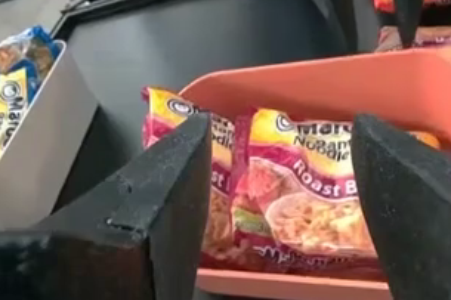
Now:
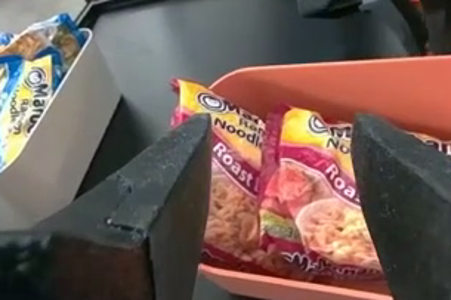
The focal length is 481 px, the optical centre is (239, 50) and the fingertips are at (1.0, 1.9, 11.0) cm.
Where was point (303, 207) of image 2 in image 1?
[272, 202]
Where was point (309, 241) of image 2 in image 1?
[279, 234]
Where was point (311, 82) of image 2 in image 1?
[276, 82]
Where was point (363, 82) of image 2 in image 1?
[324, 80]
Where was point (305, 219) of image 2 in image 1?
[274, 213]
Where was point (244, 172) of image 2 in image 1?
[215, 173]
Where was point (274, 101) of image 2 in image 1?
[242, 103]
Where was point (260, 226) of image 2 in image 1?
[232, 223]
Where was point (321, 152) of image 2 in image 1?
[288, 150]
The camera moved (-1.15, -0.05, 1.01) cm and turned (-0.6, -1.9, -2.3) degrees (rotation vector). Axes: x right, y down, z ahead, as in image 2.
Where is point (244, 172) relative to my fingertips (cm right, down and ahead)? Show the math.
Match in image 1: (215, 173)
Lens distortion: small
Corrected for the turn = (215, 173) rotated by (0.6, 1.9, 2.3) degrees = (226, 167)
Parallax in x = 226 - 244 = -18 px
Pixels from centre = 226 - 239 = -13 px
Depth = (focal length * move right - pixels from centre * move ahead) / parallax = (481 * (-1.15) - (-13) * 1.01) / (-18) = (-553.15 - (-13.13)) / (-18) = -540.02 / (-18) = 30.0 cm
Right of the camera = (x - centre x) * depth / focal length = (244 - 239) * 30.0 / 481 = 0.3 cm
Down from the camera = (y - centre y) * depth / focal length = (172 - 50) * 30.0 / 481 = 7.6 cm
From the fingertips = (right, down, depth) - fingertips = (0.3, 7.6, 30.0) - (1.0, 1.9, 11.0) = (-0.7, 5.7, 19.0) cm
Is that point where the fingertips would close? no
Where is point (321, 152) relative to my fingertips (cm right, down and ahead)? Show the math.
Match in image 1: (288, 150)
Lens distortion: small
Corrected for the turn = (288, 150) rotated by (0.6, 1.9, 2.3) degrees = (300, 147)
Parallax in x = 300 - 321 = -21 px
Pixels from centre = 300 - 239 = 61 px
Depth = (focal length * move right - pixels from centre * move ahead) / parallax = (481 * (-1.15) - 61 * 1.01) / (-21) = (-553.15 - 61.61) / (-21) = -614.76 / (-21) = 29.3 cm
Right of the camera = (x - centre x) * depth / focal length = (321 - 239) * 29.3 / 481 = 5.0 cm
Down from the camera = (y - centre y) * depth / focal length = (152 - 50) * 29.3 / 481 = 6.2 cm
From the fingertips = (right, down, depth) - fingertips = (5.0, 6.2, 29.3) - (1.0, 1.9, 11.0) = (4.0, 4.3, 18.3) cm
Is that point where the fingertips would close? no
